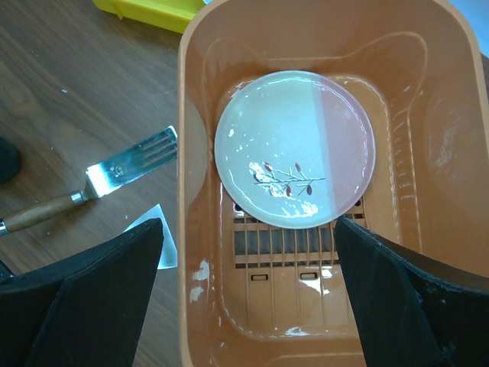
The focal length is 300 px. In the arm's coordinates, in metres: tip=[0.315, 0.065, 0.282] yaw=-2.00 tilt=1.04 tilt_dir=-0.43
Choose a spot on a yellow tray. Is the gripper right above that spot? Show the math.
Yellow tray: pixel (170, 14)
Spot straight below the gripper: (247, 232)
Gap right in the image ≈ -0.103 m
Gap up in the image ≈ 0.282 m
Image right, in the arm's axes = (cos(yaw), sin(yaw)) = (cos(-2.00), sin(-2.00)) = (-0.416, -0.909)
Image up, in the arm's axes = (-sin(yaw), cos(yaw)) = (0.909, -0.416)
Move = gap right × image right + gap up × image up = -0.103 × (-0.416, -0.909) + 0.282 × (0.909, -0.416) = (0.299, -0.024) m
New position = tip + move = (0.315, 0.065) + (0.299, -0.024) = (0.614, 0.041) m
Distance to move = √(0.299² + (-0.024)²) = 0.300 m
Lined up (within 0.02 m)? 0.300 ≥ 0.02, so no
